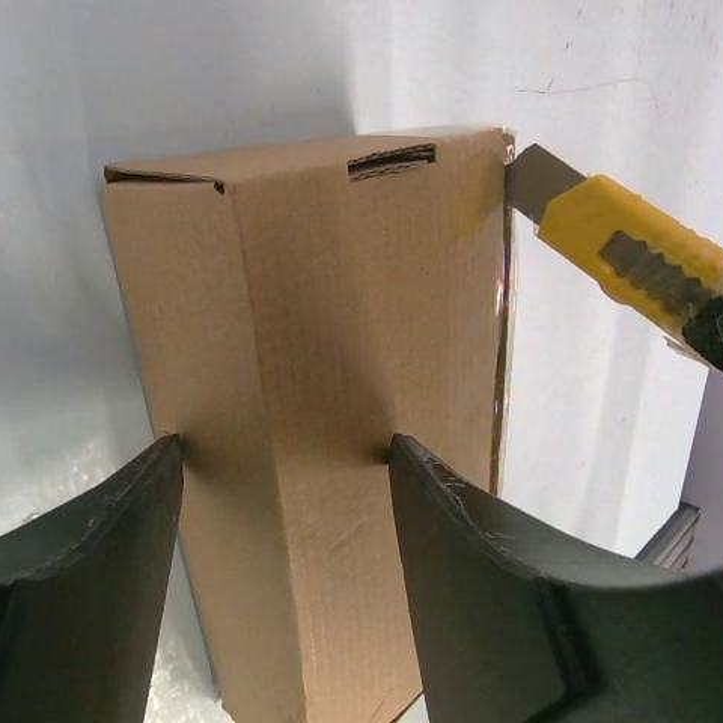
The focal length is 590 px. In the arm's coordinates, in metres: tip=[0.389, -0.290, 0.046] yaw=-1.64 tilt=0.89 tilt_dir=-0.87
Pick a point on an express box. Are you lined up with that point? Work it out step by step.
Express box: pixel (332, 347)
Where the gripper would land if lowered straight down: (284, 436)
Gap right in the picture ≈ -0.004 m
Gap up in the picture ≈ 0.028 m
Picture right, in the arm's axes = (cos(yaw), sin(yaw)) = (cos(-1.64), sin(-1.64)) = (-0.069, -0.998)
Picture up, in the arm's axes = (-sin(yaw), cos(yaw)) = (0.998, -0.069)
Move = gap right * picture right + gap up * picture up = -0.004 * (-0.069, -0.998) + 0.028 * (0.998, -0.069) = (0.028, 0.002) m
New position = tip + move = (0.389, -0.290) + (0.028, 0.002) = (0.417, -0.288) m
Distance to move = sqrt(0.028^2 + 0.002^2) = 0.028 m
Lined up (within 0.02 m)? 0.028 >= 0.02, so no
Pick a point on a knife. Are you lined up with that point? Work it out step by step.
Knife: pixel (633, 247)
Where the gripper would land if lowered straight down: (284, 436)
Gap right in the picture ≈ 0.060 m
Gap up in the picture ≈ 0.046 m
Picture right, in the arm's axes = (cos(yaw), sin(yaw)) = (cos(-1.64), sin(-1.64)) = (-0.069, -0.998)
Picture up, in the arm's axes = (-sin(yaw), cos(yaw)) = (0.998, -0.069)
Move = gap right * picture right + gap up * picture up = 0.060 * (-0.069, -0.998) + 0.046 * (0.998, -0.069) = (0.042, -0.063) m
New position = tip + move = (0.389, -0.290) + (0.042, -0.063) = (0.431, -0.353) m
Distance to move = sqrt(0.042^2 + (-0.063)^2) = 0.076 m
Lined up (within 0.02 m)? 0.076 >= 0.02, so no
